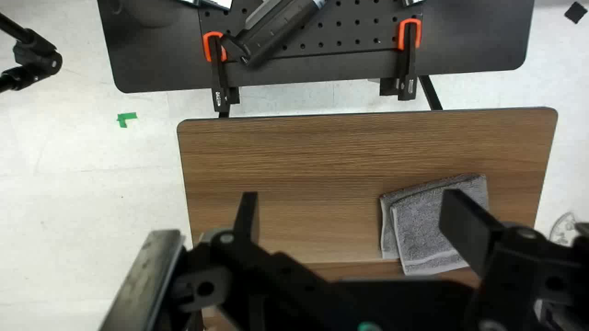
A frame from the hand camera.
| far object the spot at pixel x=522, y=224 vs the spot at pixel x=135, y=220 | spot at pixel x=135, y=220 |
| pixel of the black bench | x=317, y=69 |
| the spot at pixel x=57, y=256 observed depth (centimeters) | 137 |
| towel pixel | x=421, y=220 |
